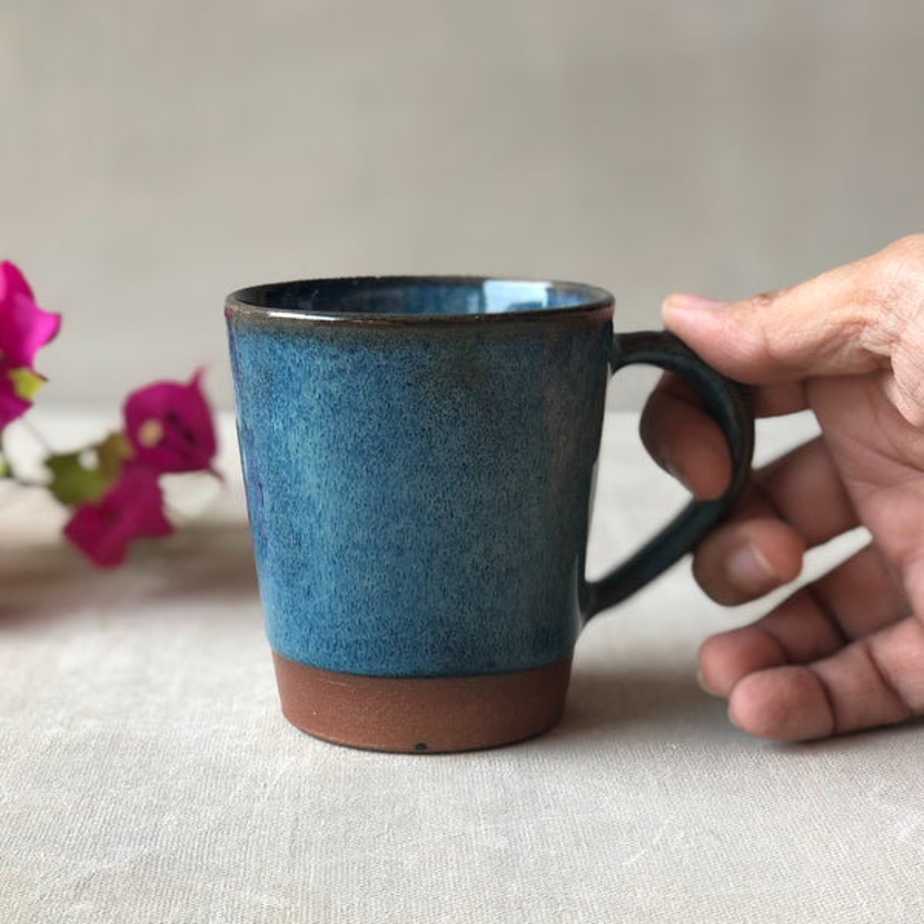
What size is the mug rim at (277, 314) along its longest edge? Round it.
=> About 8 cm, I think.
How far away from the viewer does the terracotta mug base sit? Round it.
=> It's roughly 46 cm from the lens.
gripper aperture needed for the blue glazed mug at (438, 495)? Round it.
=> 10 cm, roughly.
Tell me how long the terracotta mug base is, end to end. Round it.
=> Probably 6 cm.
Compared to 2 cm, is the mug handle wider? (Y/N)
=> Y.
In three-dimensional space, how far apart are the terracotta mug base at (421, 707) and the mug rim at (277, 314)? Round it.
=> 9 cm or so.
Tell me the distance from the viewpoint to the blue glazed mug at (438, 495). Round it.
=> Its depth is about 45 cm.
